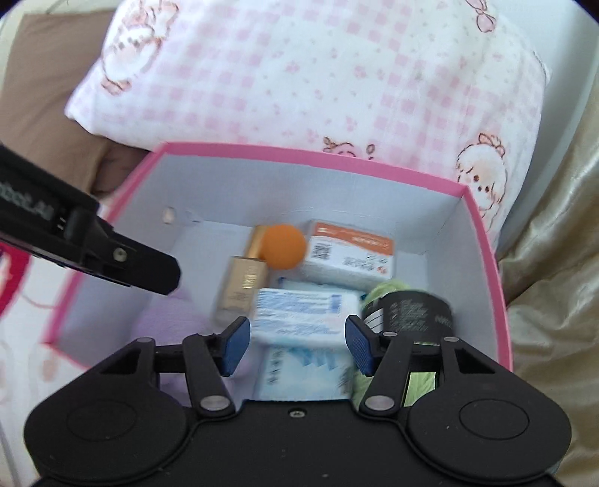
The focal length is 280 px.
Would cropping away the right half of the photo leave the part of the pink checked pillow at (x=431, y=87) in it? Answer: no
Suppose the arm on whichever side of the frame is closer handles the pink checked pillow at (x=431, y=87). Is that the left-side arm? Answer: no
